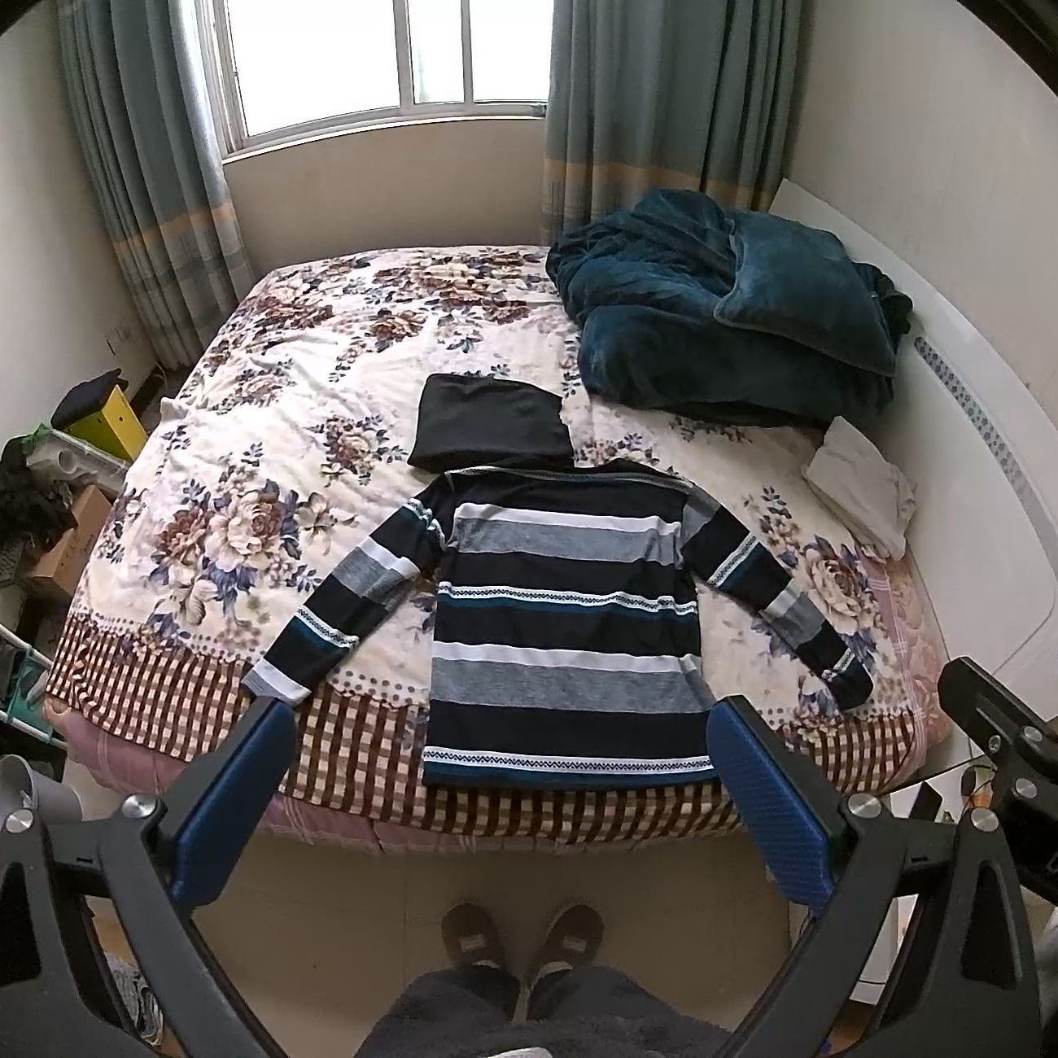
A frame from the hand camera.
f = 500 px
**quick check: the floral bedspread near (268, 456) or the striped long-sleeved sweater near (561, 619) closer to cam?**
The striped long-sleeved sweater sits closer.

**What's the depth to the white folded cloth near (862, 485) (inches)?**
I'd say 32.9 in.

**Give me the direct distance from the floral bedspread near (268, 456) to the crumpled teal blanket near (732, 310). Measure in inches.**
Close to 37.5 in.

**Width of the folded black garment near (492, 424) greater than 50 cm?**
no

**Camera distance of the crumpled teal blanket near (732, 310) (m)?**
That's 0.796 m.

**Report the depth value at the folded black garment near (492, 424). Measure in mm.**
It's 913 mm away.

